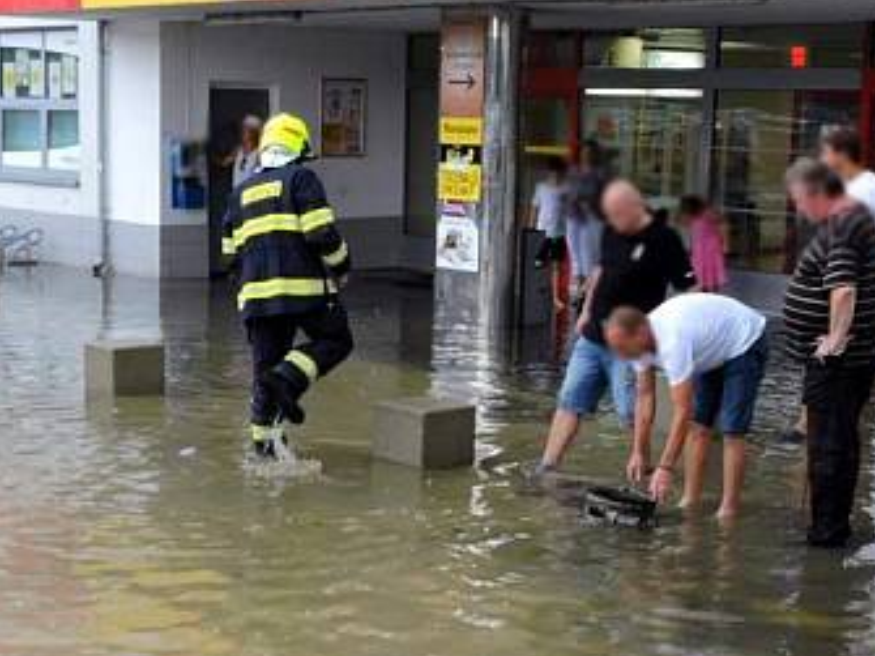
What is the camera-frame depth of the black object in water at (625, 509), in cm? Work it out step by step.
Opposite edges: (580, 502), (659, 512)
Actual size across the line of sight ≈ 34.9 cm
Apparent size = √((659 − 580)² + (512 − 502)²) = 80 px
Focal length ≈ 1600 px
Depth = focal length × actual size ÷ apparent size = 1600 × 34.9 ÷ 80 = 698.0 cm
